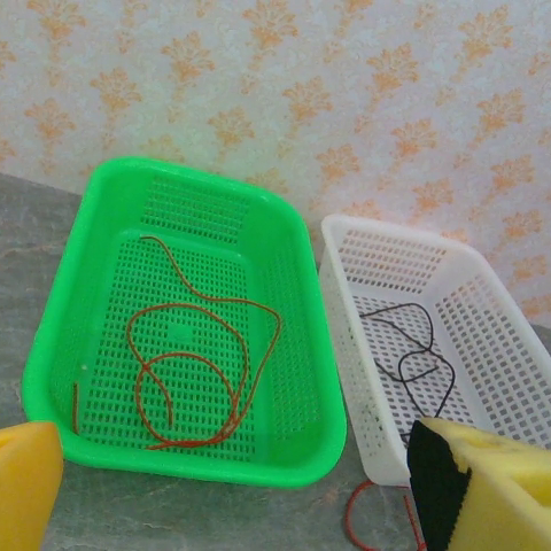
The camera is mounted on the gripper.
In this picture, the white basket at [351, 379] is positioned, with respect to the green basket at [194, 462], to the right.
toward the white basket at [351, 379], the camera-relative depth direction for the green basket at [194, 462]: farther
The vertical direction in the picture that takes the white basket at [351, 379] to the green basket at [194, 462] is down.
